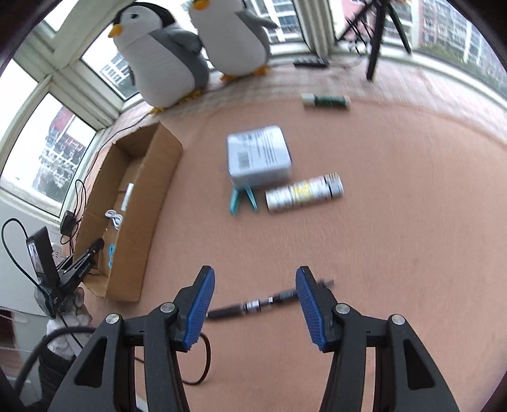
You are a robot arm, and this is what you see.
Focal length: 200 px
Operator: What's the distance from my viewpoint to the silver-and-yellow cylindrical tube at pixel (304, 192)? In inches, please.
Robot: 7.7 inches.
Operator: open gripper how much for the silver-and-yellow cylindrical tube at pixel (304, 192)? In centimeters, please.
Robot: 2.5 centimeters.
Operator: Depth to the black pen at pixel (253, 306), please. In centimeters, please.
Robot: 18.2 centimeters.
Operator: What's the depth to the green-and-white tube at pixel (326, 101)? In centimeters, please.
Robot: 22.6 centimeters.
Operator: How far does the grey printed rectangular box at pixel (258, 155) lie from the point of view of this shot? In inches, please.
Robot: 8.0 inches.
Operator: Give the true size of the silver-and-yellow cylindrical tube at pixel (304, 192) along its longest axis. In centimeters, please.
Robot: 8.3 centimeters.
